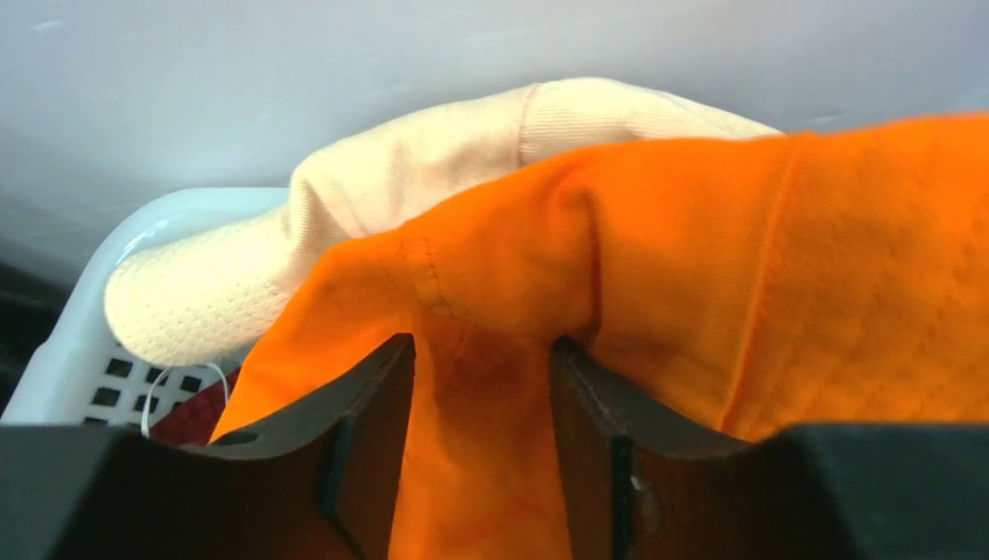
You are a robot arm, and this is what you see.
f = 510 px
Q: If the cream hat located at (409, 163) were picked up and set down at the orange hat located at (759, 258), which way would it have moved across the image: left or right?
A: right
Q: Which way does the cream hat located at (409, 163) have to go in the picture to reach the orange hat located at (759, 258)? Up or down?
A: down
